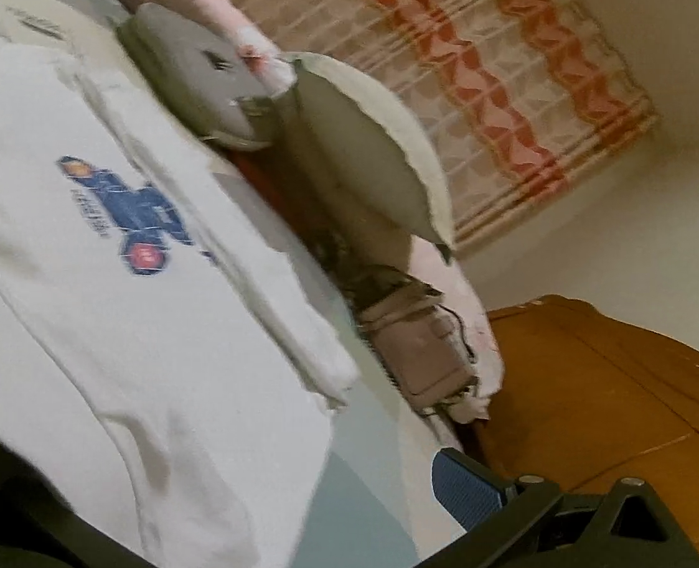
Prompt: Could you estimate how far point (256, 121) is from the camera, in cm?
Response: 74.8

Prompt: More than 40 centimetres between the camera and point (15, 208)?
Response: no

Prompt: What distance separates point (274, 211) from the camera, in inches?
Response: 30.5

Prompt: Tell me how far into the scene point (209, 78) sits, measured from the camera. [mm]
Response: 647

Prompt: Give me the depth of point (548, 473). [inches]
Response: 31.4

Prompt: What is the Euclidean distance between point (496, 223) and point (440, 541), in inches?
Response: 92.0

